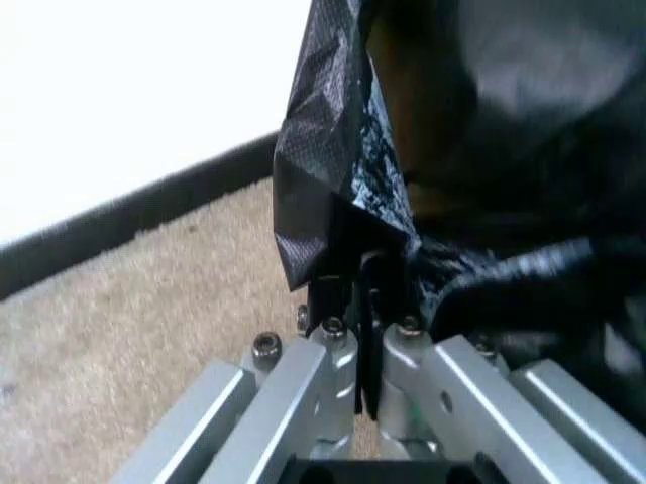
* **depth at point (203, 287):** 0.406 metres
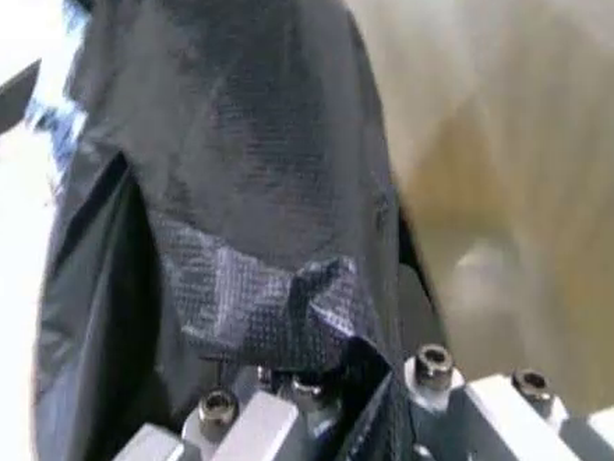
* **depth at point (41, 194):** 0.623 metres
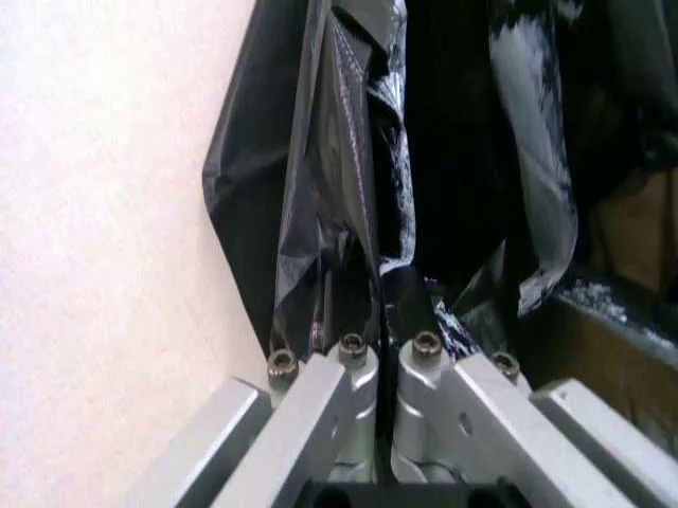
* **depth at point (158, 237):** 0.239 metres
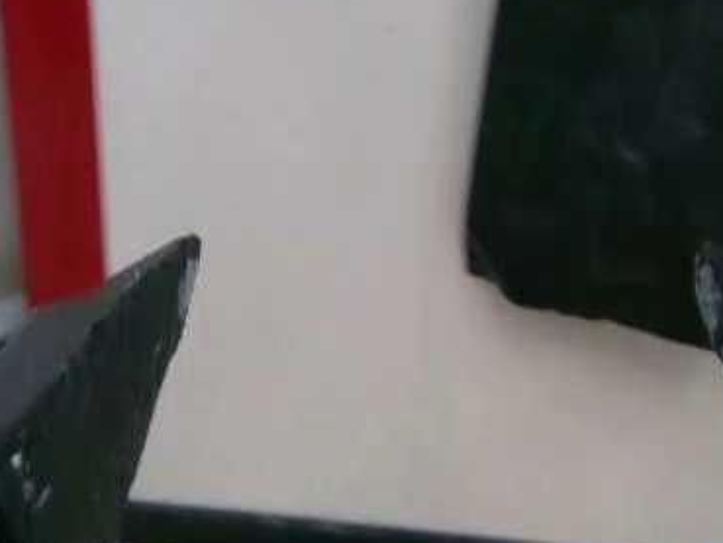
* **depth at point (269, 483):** 0.759 metres
